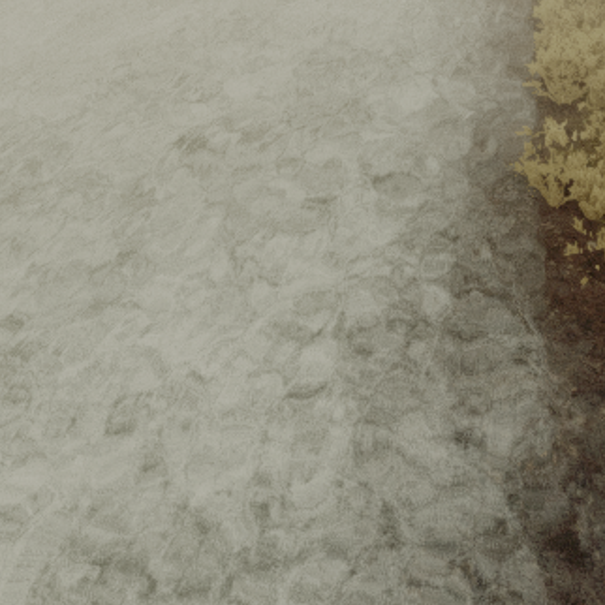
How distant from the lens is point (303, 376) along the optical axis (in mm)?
4119

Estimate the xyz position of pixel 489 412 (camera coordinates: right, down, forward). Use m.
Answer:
(1.11, 0.63, 3.57)

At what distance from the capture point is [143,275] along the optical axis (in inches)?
200

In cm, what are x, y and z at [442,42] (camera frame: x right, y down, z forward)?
(155, -289, 622)

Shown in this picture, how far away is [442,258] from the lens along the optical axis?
4.37 metres

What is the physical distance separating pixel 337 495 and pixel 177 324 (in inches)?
71.5

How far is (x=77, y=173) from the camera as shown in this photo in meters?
6.22

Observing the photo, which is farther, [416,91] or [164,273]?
[416,91]

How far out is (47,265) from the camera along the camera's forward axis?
5431mm

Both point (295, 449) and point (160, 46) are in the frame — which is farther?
point (160, 46)

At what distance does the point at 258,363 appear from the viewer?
4277mm

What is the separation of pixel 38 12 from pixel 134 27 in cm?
222

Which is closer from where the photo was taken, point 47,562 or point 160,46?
point 47,562

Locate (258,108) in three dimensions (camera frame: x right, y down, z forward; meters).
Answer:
(-0.46, -2.08, 6.23)

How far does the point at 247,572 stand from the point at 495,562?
1307mm

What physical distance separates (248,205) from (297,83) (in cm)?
192

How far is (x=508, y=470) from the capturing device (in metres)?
3.34

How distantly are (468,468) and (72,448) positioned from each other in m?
2.54

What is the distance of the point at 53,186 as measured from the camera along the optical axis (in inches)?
243

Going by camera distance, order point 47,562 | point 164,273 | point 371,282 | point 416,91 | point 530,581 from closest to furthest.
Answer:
1. point 530,581
2. point 47,562
3. point 371,282
4. point 164,273
5. point 416,91

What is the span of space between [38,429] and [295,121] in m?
3.50

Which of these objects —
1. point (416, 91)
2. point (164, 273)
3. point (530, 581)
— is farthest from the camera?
point (416, 91)

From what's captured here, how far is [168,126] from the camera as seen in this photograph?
6389 millimetres
